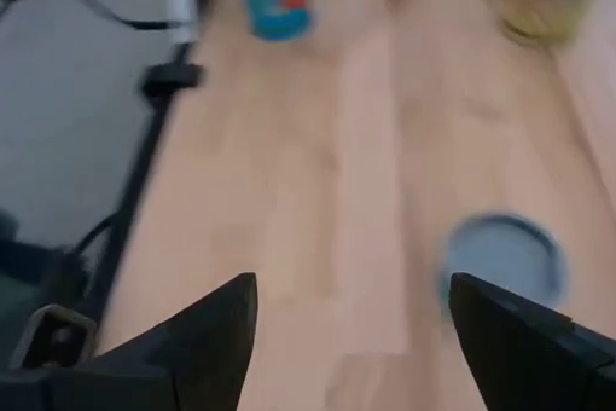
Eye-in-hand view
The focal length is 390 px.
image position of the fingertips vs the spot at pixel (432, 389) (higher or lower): higher
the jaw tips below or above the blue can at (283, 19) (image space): below
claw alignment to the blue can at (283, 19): 4.9 cm left, 10.2 cm up
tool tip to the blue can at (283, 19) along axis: 31.3 cm
